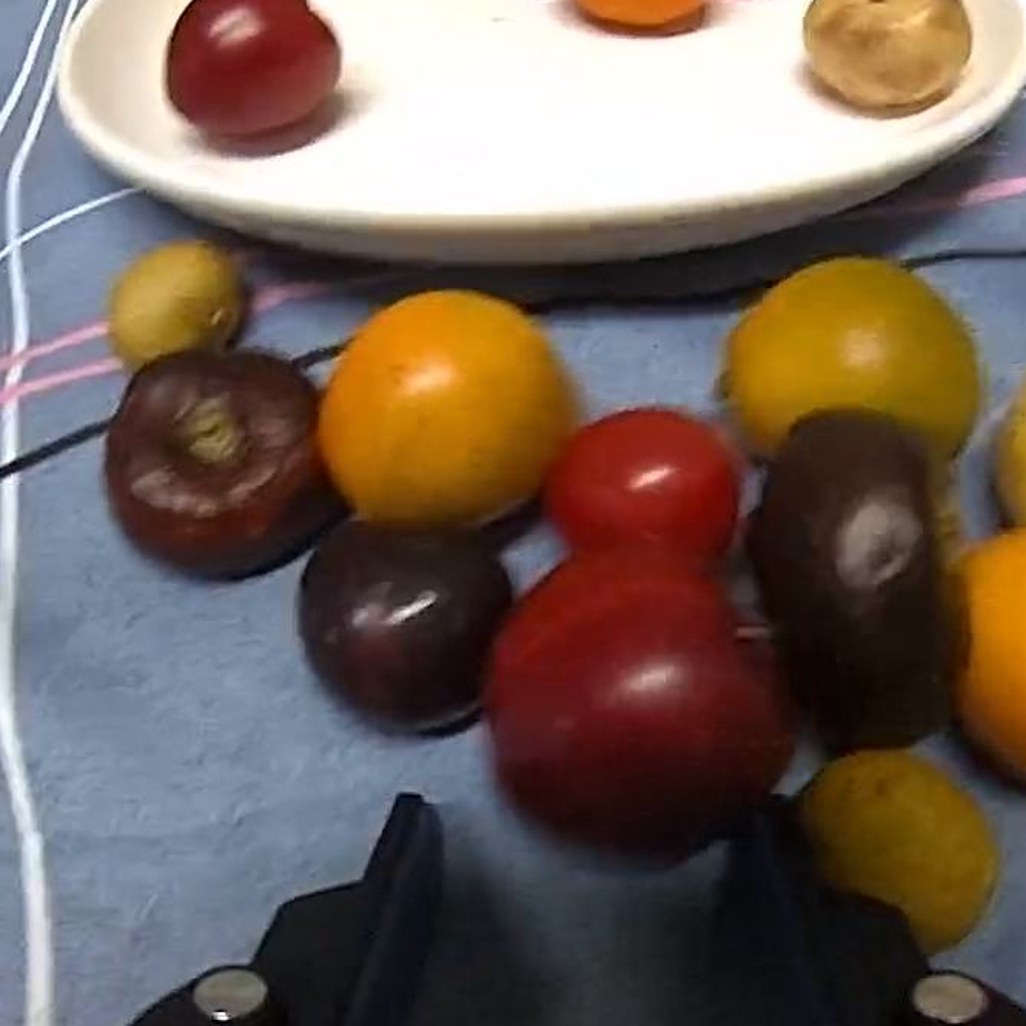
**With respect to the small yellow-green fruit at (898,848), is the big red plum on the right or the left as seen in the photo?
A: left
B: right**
A

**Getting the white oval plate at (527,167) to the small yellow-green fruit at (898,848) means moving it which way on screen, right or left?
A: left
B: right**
B

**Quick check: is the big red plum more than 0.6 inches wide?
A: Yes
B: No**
A

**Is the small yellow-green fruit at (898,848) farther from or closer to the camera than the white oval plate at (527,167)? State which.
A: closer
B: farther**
A

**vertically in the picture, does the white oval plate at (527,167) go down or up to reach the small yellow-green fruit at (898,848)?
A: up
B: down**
B

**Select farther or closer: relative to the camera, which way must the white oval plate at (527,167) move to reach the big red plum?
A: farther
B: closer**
B

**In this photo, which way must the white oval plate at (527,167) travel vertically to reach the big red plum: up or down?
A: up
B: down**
B

